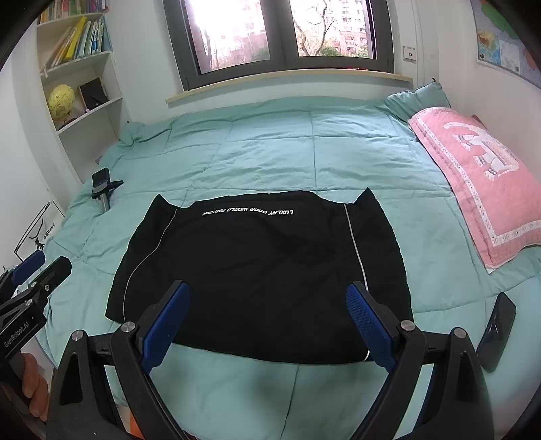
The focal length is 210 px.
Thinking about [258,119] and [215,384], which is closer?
[215,384]

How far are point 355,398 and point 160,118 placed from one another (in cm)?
149.2

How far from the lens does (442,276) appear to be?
1.047ft

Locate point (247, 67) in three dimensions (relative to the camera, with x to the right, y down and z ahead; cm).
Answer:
(-13.6, -88.1, 89.9)

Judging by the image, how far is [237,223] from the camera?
47.1cm

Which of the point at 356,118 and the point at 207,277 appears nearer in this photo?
the point at 207,277

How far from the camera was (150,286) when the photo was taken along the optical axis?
0.36 metres

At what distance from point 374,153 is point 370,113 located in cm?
34.4

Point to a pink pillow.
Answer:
(474, 183)

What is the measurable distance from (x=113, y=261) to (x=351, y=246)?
62.0 centimetres

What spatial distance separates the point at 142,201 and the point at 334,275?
0.66m

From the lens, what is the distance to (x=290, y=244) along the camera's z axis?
410 mm

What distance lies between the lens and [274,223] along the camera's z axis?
45.9 cm

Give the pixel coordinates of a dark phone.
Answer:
[496, 325]

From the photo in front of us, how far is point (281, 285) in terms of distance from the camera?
1.139 feet

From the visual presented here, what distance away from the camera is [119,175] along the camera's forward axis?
792 mm

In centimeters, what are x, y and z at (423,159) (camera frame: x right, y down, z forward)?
(54.8, -24.9, 58.7)

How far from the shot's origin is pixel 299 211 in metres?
0.48
